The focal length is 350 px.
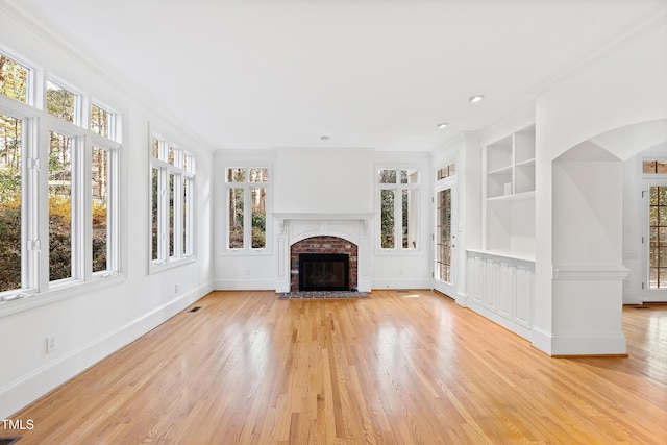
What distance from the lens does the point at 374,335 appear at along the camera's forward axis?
13.6 feet

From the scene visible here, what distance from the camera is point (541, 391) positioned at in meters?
2.73

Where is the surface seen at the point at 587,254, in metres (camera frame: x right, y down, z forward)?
(2.61, 0.33, 3.55)

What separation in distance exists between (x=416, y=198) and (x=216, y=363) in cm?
521

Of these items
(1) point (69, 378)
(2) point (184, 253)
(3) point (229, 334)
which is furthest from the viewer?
(2) point (184, 253)

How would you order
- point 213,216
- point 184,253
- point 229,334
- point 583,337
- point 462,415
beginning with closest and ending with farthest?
point 462,415 < point 583,337 < point 229,334 < point 184,253 < point 213,216

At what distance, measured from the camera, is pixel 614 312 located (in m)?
3.54

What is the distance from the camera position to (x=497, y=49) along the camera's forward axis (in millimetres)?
2912

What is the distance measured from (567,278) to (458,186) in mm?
2638

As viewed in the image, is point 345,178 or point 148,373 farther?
point 345,178

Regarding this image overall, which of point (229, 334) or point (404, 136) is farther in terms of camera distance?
point (404, 136)

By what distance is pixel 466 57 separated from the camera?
3.06 m

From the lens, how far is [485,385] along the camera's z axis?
2828 mm

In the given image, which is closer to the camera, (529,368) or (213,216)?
(529,368)

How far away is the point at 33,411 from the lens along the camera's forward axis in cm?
241

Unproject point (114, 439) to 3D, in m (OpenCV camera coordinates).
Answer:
(-1.33, 1.32, 2.10)

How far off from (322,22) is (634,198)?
6.22m

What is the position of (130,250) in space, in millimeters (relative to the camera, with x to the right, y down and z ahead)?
(-2297, 319, 3912)

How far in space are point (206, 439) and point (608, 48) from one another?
4155 millimetres

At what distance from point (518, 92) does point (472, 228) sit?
234cm

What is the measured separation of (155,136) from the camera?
4668mm

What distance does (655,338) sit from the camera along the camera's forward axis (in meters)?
4.05

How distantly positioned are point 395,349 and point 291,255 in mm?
3544
